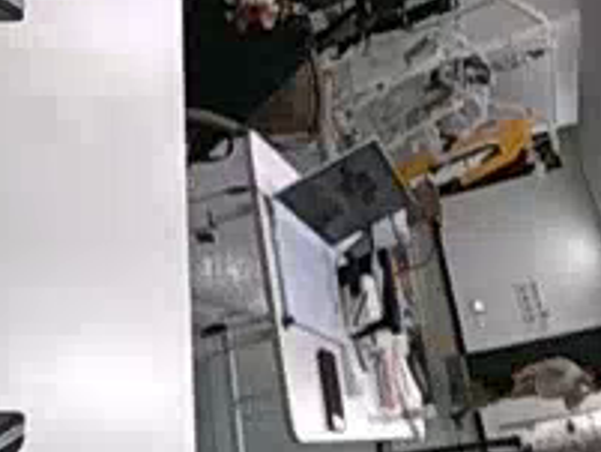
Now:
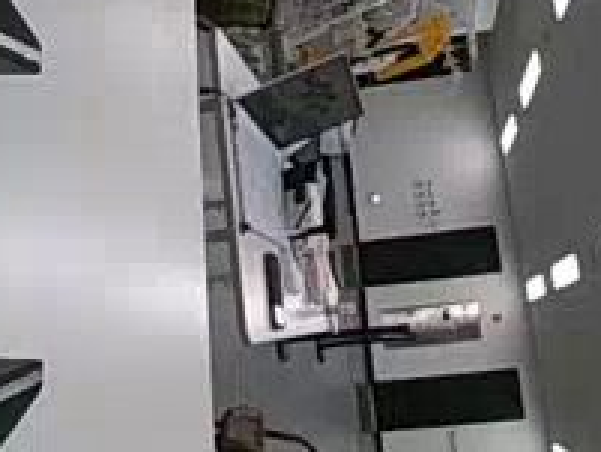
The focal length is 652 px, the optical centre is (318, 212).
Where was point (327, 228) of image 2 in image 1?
[388, 323]
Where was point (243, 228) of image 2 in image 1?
[286, 323]
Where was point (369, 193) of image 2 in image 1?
[470, 301]
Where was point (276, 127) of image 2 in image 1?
[325, 224]
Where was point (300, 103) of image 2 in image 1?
[341, 194]
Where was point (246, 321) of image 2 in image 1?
[292, 420]
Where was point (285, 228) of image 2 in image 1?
[344, 326]
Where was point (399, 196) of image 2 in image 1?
[503, 301]
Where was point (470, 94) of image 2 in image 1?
[565, 190]
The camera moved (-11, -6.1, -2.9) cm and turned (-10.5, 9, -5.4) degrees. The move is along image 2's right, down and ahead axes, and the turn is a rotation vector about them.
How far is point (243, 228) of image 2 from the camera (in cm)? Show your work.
Same point in image 1: (286, 323)
Lens distortion: small
Corrected for the turn = (286, 323) rotated by (10.5, -9, 5.4) degrees = (178, 195)
Parallax in x = 178 - 243 = -65 px
Pixels from centre = 178 - 318 = -140 px
Depth = (focal length × move right - pixels from centre × move ahead) / parallax = (652 × (-11) - (-140) × (-2.9)) / (-65) = (-7172 - 406) / (-65) = -7578 / (-65) = 116.6 cm
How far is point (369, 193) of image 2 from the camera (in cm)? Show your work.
Same point in image 1: (470, 301)
Lens distortion: small
Corrected for the turn = (470, 301) rotated by (10.5, -9, 5.4) degrees = (361, 189)
Parallax in x = 361 - 369 = -8 px, too small to triangulate
Depth ≈ 836.9 cm
